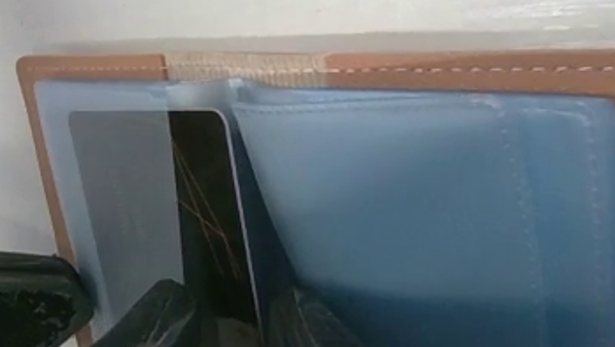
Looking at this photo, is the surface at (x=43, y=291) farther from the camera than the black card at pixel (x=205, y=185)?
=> Yes.
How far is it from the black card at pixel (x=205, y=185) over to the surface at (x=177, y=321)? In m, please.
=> 0.039 metres.
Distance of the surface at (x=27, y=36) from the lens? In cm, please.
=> 19.9 centimetres.
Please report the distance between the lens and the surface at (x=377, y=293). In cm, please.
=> 13.3 centimetres.
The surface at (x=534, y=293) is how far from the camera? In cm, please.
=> 11.5 centimetres.
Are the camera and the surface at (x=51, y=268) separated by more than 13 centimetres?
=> Yes.
